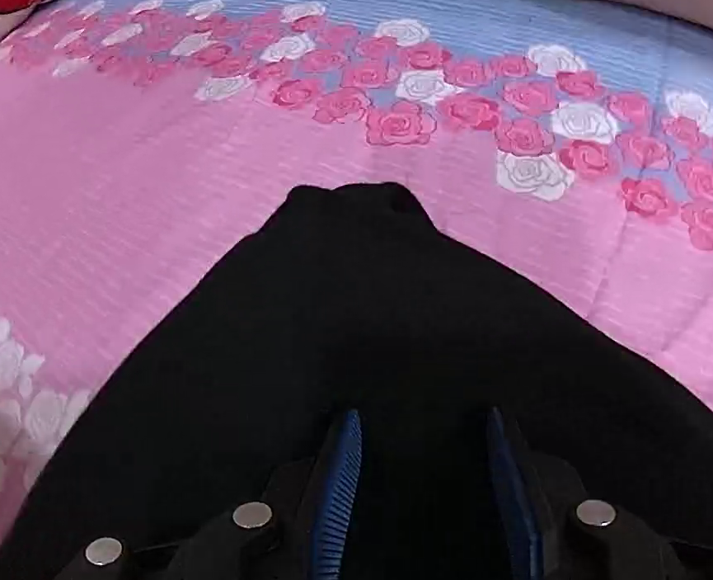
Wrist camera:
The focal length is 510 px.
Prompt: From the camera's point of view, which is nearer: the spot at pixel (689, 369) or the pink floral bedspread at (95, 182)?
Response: The spot at pixel (689, 369)

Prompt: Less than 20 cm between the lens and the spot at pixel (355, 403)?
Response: Yes

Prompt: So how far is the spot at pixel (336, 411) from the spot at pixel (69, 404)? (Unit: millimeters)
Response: 108 mm

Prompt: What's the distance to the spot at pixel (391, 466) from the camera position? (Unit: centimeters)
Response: 12.6 cm

